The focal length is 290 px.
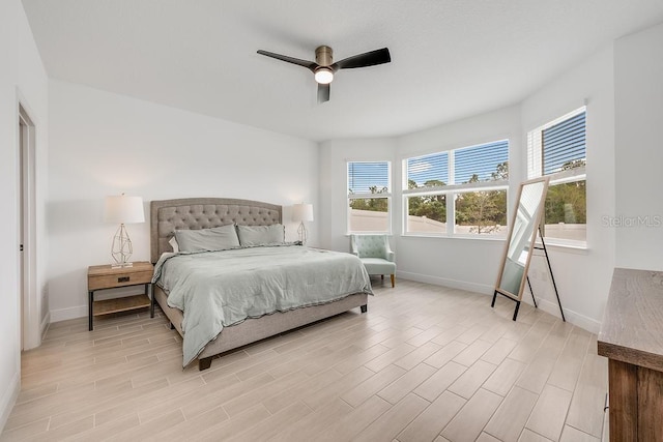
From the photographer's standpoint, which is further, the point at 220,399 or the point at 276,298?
the point at 276,298

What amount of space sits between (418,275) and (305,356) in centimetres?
333

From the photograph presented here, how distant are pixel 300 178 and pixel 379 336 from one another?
3.56 metres

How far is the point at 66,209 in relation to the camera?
11.0ft

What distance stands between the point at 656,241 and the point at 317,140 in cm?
483

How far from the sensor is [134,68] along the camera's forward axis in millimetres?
3027

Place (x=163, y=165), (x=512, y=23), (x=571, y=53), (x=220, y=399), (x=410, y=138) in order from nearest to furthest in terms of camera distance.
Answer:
1. (x=220, y=399)
2. (x=512, y=23)
3. (x=571, y=53)
4. (x=163, y=165)
5. (x=410, y=138)

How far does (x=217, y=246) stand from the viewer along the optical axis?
154 inches

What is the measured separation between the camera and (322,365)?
234cm

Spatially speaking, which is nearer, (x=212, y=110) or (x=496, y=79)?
(x=496, y=79)

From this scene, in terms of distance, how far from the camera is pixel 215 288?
92.4 inches

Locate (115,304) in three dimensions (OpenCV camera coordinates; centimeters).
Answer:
(-246, 96, 331)

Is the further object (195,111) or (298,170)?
(298,170)

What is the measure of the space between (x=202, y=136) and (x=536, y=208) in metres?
4.61

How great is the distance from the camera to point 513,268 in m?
3.69

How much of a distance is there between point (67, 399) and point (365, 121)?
454 cm

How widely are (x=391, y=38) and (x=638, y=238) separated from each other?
2793 mm

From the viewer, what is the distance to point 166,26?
237 centimetres

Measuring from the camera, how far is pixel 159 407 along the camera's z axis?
6.02 ft

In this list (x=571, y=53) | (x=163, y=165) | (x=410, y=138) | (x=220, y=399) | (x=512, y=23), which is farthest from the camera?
(x=410, y=138)

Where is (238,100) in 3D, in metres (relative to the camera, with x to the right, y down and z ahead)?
(-1.22, -1.59, 3.84)

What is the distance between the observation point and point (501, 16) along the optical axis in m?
2.25

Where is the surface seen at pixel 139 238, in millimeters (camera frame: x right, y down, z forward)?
(-2539, 233, 3842)
